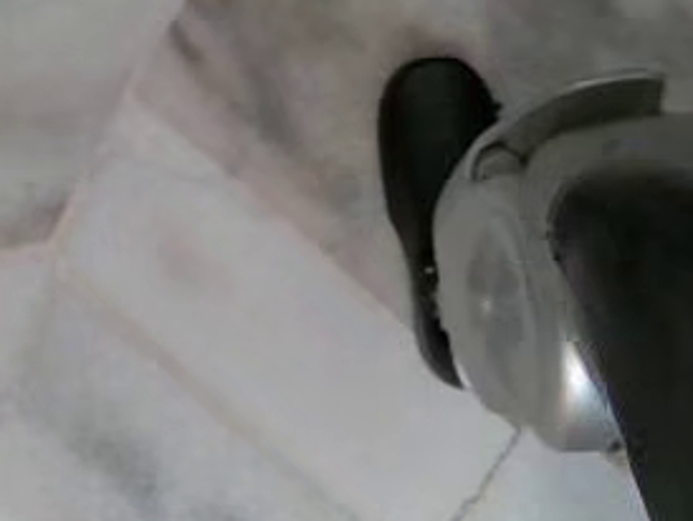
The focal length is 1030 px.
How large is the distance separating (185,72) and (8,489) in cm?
30.1

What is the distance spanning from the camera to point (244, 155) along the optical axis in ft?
2.01

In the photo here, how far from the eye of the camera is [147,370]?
0.65m

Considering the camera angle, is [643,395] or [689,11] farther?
[689,11]

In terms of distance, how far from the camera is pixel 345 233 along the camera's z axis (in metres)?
0.62

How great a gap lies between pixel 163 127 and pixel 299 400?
0.19m

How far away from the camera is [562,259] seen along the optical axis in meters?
0.11

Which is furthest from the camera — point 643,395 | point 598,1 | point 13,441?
point 13,441

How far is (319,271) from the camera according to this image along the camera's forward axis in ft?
2.07

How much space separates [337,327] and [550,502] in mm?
167

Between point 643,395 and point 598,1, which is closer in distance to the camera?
point 643,395

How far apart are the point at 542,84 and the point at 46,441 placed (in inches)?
14.96

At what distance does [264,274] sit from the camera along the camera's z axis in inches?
24.86

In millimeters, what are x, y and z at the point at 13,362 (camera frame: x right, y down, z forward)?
(-213, 67, 645)

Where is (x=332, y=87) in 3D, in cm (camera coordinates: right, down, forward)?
(-0.8, -10.2, 60.2)

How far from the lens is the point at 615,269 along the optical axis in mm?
98

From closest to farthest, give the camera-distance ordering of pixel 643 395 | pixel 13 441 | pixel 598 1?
pixel 643 395, pixel 598 1, pixel 13 441

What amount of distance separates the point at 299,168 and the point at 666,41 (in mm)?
218

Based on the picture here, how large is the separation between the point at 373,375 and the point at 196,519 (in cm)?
15.1

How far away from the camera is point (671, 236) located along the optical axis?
89 mm

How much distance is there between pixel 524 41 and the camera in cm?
60.0

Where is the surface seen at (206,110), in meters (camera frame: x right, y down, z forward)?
(-0.083, -0.090, 0.604)
